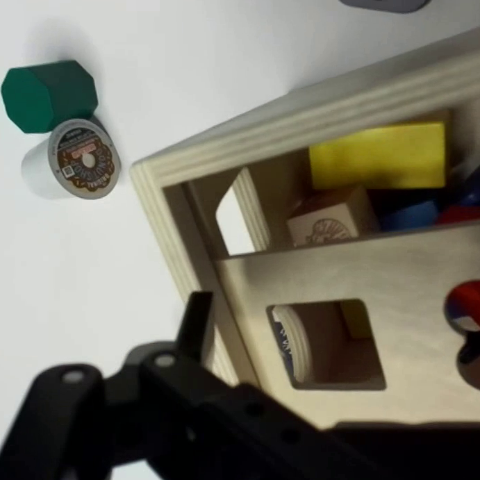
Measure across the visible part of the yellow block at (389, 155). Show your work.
Real size ≈ 6.4 cm
Edges: (310, 158), (446, 154)
Size in pixels = √((446 − 310)² + (158 − 154)²) = 136 px
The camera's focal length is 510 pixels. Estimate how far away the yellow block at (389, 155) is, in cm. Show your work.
Depth = focal length × real size / size in pixels = 510 × 6.4 / 136 = 24.0 cm
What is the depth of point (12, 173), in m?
0.388
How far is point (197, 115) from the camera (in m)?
0.303
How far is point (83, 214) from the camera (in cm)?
37.6
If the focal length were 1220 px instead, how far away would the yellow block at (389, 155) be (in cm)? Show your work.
Depth = focal length × real size / size in pixels = 1220 × 6.4 / 136 = 57.4 cm
